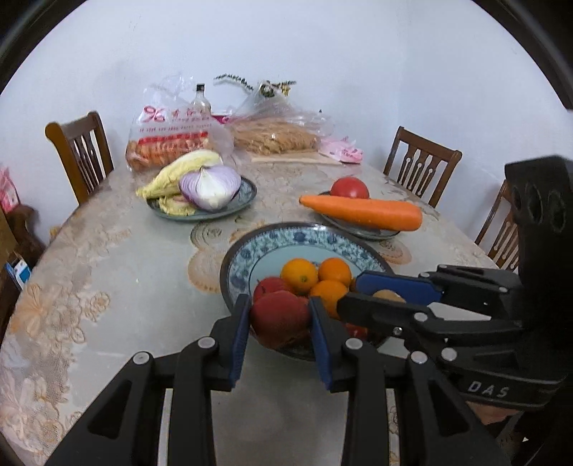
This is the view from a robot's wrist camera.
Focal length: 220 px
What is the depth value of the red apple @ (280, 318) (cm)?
9.9
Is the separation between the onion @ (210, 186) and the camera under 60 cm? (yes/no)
Yes.
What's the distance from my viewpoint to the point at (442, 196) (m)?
0.986
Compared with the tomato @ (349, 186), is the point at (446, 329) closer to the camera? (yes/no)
Yes.
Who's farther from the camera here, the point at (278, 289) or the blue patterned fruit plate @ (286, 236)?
blue patterned fruit plate @ (286, 236)
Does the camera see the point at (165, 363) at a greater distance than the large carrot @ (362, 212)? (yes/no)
No.
